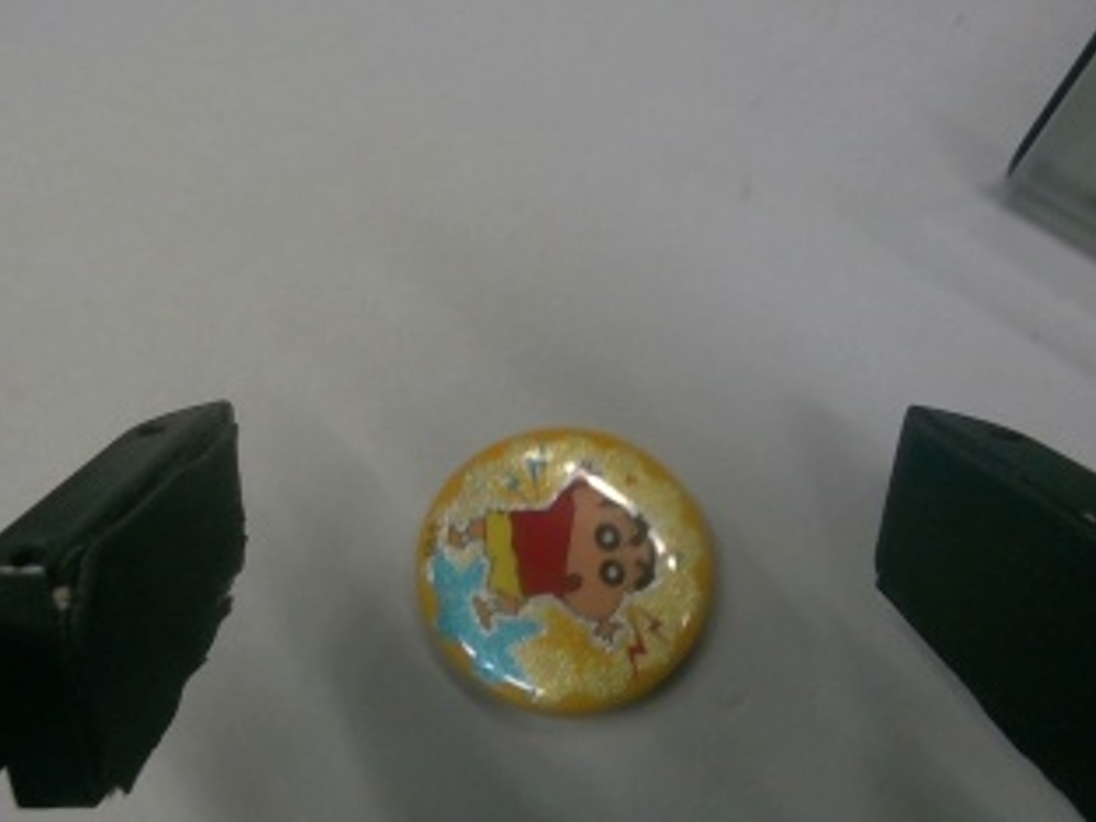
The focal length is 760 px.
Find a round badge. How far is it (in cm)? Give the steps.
Pixel: (562, 554)
Opposite edges: (418, 571), (712, 571)
Apparent size = 712 - 418 = 294 px
True size ≈ 4.4 cm
Depth = focal length · true size / apparent size = 760 · 4.4 / 294 = 11.4 cm
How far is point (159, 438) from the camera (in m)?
0.080
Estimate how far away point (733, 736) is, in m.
0.105
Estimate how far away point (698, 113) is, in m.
0.167
